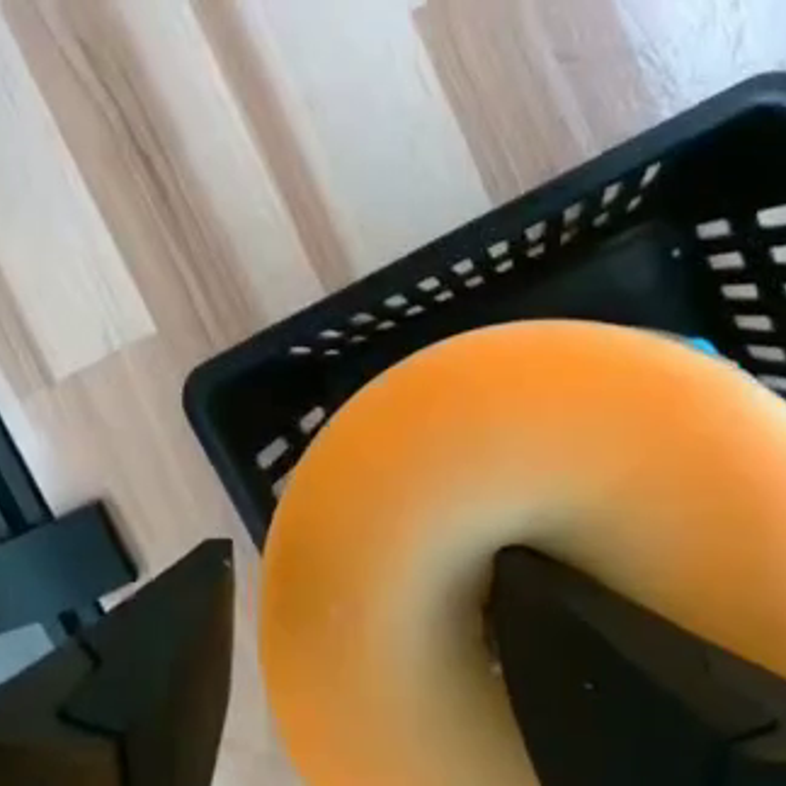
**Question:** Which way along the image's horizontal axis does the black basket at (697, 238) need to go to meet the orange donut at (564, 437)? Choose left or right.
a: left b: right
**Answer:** a

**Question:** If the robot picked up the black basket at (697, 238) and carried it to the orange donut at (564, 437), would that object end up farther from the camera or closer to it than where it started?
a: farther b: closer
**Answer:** b

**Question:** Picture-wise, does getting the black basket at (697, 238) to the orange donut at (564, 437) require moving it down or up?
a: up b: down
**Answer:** b

